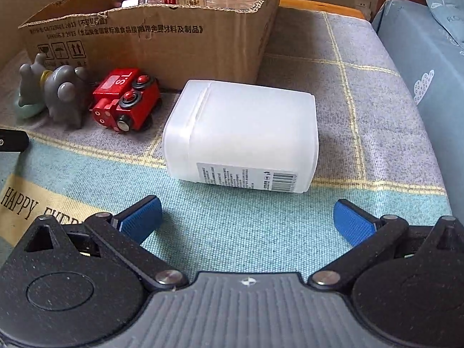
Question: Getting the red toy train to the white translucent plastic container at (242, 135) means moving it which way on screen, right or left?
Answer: right

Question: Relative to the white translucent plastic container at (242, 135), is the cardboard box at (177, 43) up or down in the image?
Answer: up

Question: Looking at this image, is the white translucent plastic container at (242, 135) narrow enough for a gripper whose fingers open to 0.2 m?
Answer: yep

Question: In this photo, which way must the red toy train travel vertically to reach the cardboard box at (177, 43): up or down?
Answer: up

